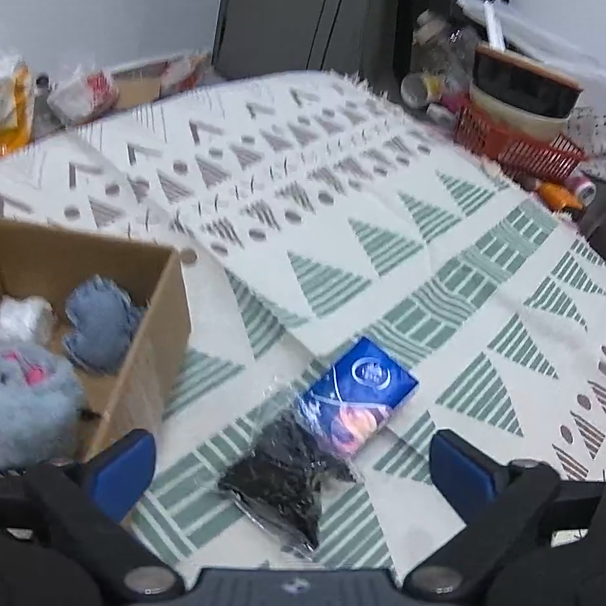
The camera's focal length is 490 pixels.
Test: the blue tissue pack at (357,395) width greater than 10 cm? Nope
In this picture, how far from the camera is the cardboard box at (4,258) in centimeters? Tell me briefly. I'd say 30.6 cm.
